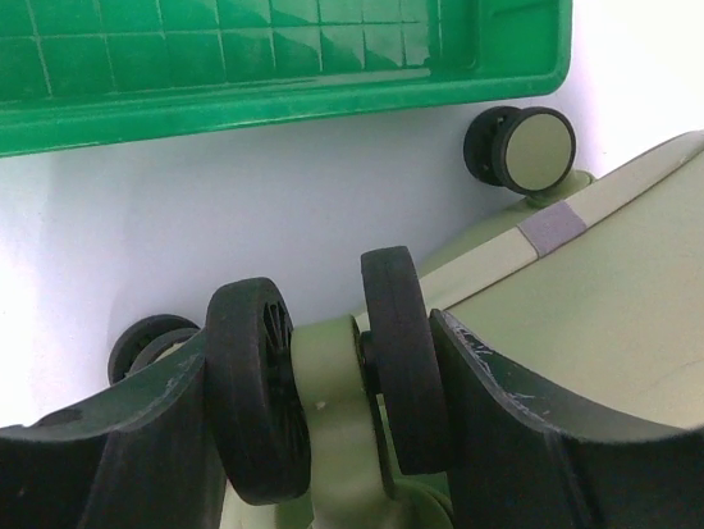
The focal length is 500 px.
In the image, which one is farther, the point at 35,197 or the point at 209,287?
the point at 209,287

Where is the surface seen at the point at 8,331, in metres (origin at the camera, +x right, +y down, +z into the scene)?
(-0.167, 0.032, 0.230)

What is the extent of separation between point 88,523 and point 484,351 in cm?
7.9

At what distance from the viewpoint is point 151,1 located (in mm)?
223

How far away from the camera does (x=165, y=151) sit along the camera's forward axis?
24.2 centimetres

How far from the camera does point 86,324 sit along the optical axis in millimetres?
246

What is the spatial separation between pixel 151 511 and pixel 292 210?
0.220 metres

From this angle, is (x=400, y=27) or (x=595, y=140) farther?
(x=595, y=140)

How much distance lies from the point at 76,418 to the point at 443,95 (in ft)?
0.691

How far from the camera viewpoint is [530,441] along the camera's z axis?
69 mm

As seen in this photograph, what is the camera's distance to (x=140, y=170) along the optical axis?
0.783 feet

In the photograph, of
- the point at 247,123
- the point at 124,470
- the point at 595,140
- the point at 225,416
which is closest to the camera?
the point at 124,470

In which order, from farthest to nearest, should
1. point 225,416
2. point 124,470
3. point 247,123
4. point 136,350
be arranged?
point 136,350 → point 247,123 → point 225,416 → point 124,470

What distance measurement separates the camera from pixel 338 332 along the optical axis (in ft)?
0.391

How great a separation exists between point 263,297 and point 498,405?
6.4 cm

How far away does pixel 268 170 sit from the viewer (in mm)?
270

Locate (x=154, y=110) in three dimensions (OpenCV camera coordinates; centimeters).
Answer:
(-7.4, -5.8, 17.9)

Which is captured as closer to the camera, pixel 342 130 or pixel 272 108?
pixel 272 108

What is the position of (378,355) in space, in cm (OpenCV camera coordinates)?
(0.6, 2.0, 10.7)

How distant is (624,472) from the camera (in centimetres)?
4.9

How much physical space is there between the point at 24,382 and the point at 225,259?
0.118m

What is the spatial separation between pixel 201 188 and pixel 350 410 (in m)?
0.177

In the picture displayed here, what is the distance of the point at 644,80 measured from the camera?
373mm
